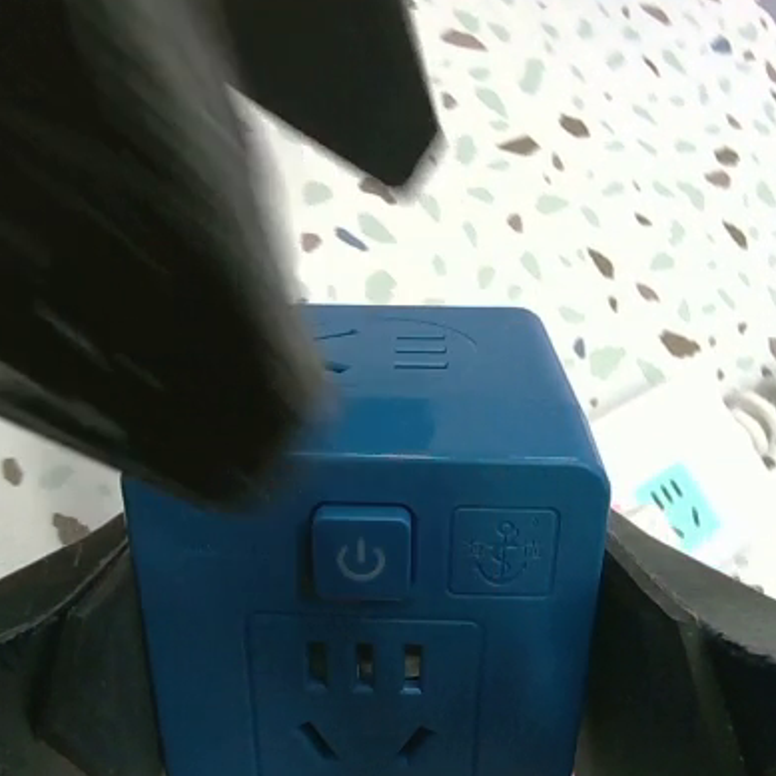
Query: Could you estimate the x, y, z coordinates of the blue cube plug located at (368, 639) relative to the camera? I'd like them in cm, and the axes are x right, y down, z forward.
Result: (-0.2, 3.1, 9.9)
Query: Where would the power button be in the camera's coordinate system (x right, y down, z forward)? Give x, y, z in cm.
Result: (-0.2, 1.7, 9.3)
